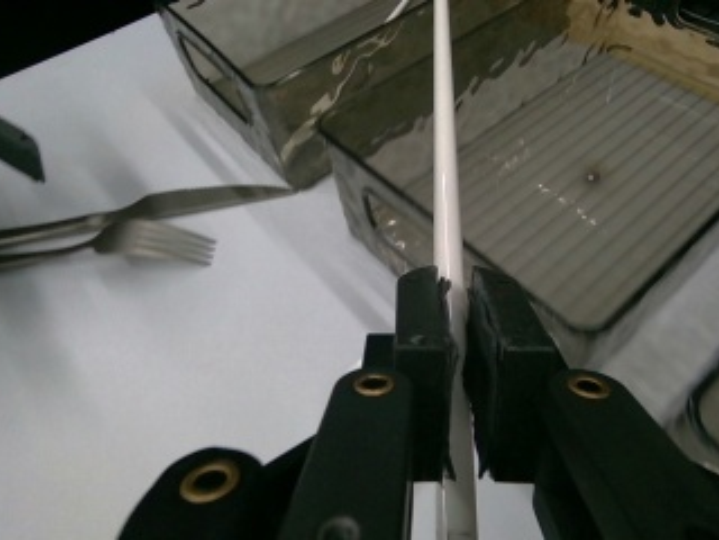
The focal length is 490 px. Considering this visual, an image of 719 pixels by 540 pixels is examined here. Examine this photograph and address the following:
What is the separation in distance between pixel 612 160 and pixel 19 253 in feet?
1.182

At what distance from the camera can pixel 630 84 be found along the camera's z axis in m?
0.317

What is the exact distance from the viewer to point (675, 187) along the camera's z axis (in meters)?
0.262

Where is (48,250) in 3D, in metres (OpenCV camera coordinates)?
(-0.186, -0.012, 0.310)

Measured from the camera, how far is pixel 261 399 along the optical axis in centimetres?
23.3

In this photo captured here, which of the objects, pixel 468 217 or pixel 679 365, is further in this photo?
pixel 468 217

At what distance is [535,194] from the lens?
27.6 centimetres

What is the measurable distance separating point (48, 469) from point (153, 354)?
0.212 ft

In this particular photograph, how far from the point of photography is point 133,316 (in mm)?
275

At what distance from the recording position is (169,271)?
289 millimetres

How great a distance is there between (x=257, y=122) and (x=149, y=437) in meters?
0.170

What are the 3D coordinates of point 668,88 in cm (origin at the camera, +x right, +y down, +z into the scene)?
(20.8, -12.2, 30.9)

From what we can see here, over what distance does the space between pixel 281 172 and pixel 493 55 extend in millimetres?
141

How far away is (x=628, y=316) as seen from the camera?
0.157 metres

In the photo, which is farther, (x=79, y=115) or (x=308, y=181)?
(x=79, y=115)

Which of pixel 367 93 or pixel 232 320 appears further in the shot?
pixel 232 320

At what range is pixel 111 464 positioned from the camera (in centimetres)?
22.9
